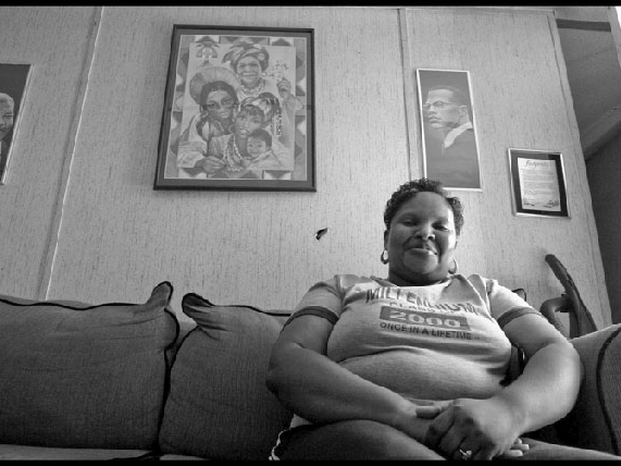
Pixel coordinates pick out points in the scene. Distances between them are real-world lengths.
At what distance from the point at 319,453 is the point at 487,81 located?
2.07 m

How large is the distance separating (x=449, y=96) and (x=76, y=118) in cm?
169

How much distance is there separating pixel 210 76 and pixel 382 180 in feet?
3.01

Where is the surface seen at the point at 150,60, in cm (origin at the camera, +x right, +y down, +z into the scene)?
(-75, -81, 230)

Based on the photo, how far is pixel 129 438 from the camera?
1155 millimetres

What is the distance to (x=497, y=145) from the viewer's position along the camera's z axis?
7.30 feet

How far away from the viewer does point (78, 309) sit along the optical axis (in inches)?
54.5

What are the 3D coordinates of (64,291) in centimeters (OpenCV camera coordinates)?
(-97, 23, 192)

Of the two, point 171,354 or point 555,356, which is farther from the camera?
point 171,354

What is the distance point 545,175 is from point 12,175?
2308 mm

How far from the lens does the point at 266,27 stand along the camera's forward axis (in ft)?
7.74

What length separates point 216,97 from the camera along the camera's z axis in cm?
221

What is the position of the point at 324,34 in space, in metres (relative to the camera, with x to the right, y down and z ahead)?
(0.07, -0.96, 2.38)

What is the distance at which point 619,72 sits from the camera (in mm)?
2951

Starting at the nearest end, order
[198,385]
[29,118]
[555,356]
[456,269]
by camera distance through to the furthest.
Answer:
[555,356] < [198,385] < [456,269] < [29,118]

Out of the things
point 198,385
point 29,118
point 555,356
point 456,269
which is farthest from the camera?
point 29,118

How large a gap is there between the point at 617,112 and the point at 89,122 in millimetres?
3117

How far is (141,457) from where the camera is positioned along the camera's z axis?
3.42ft

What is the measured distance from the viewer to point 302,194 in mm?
2086

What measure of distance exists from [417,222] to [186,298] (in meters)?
0.67

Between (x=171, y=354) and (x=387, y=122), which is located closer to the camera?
(x=171, y=354)

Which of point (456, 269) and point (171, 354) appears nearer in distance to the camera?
point (171, 354)

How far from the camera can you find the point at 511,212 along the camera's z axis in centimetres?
212
